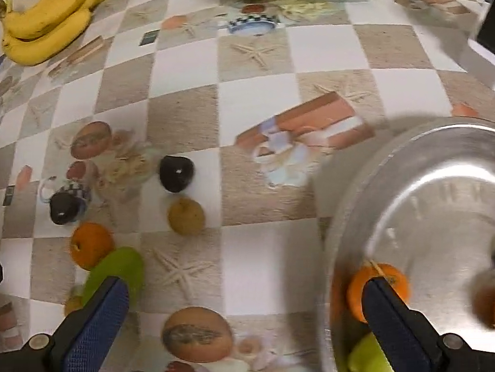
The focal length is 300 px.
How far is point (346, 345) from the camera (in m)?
0.15
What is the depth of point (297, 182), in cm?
20.3
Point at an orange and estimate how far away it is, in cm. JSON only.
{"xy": [92, 245], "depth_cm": 19.3}
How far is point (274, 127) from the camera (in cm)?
21.8
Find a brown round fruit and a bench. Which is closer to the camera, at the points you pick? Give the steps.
Brown round fruit: pixel (186, 215), depth: about 19.0 cm
Bench: pixel (260, 92), depth: about 23.0 cm
Compare the depths: 19.0 < 23.0
Answer: brown round fruit
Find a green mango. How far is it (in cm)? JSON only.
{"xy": [367, 364], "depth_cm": 12.9}
